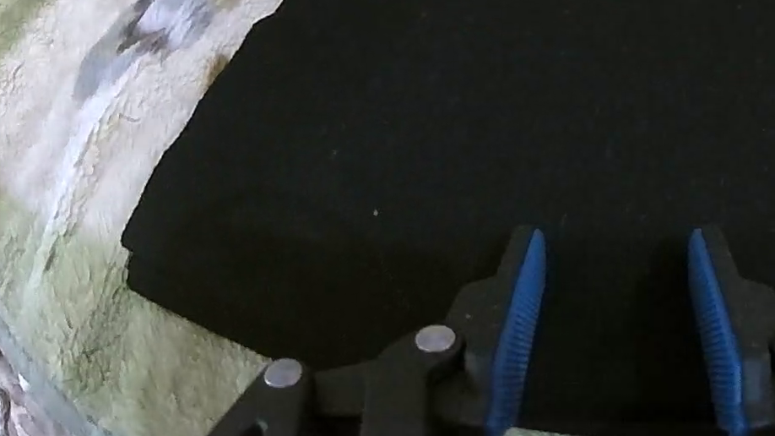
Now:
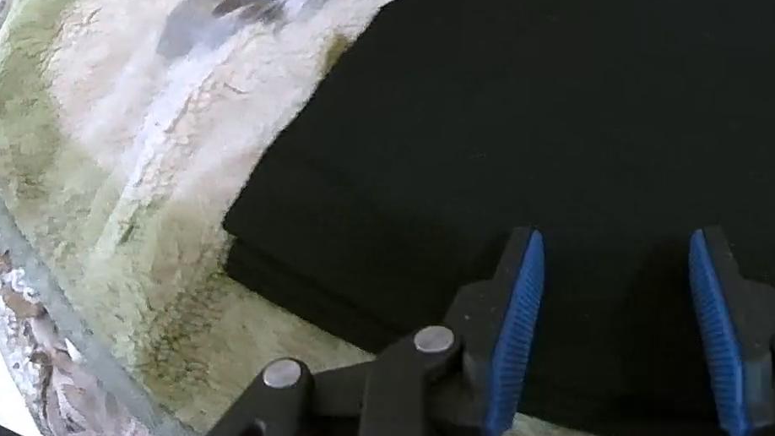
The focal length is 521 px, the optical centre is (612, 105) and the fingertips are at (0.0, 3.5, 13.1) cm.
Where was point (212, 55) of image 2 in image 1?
[112, 90]
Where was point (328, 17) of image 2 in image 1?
[210, 40]
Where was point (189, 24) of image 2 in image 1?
[97, 66]
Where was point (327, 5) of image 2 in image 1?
[209, 29]
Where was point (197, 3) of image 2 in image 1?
[104, 46]
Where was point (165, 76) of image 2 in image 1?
[77, 117]
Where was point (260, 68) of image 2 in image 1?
[150, 95]
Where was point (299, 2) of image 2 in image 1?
[182, 30]
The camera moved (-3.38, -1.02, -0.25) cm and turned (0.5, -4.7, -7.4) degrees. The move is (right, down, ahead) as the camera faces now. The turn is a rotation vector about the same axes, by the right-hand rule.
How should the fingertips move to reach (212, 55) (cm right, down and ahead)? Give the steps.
In image 1: (112, 90)
Lens distortion: too large to triangulate
Estimated depth: about 14.7 cm
Right of the camera: about -14.5 cm
Down from the camera: about -1.8 cm
Offset = (right, down, depth) - fingertips = (-14.5, -1.8, 14.7) - (0.0, 3.5, 13.1) = (-14.5, -5.3, 1.6) cm
Would closing now pinch that exact spot? no
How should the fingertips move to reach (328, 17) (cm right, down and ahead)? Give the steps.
In image 1: (210, 40)
Lens distortion: too large to triangulate
Estimated depth: about 17.3 cm
Right of the camera: about -10.7 cm
Down from the camera: about -3.3 cm
Offset = (right, down, depth) - fingertips = (-10.7, -3.3, 17.3) - (0.0, 3.5, 13.1) = (-10.7, -6.8, 4.2) cm
Would closing now pinch that exact spot? no
